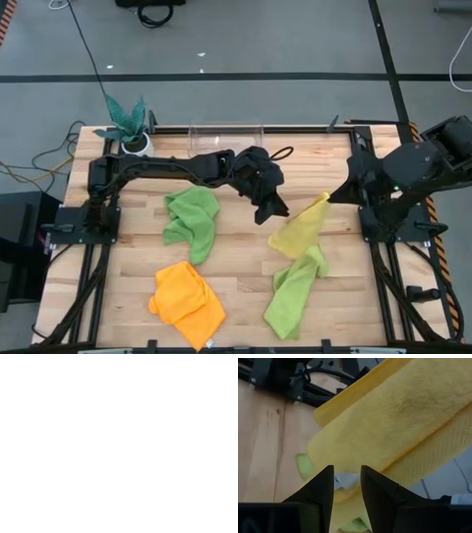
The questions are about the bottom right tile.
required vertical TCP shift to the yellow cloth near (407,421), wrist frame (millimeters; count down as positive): -31
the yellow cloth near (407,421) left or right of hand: right
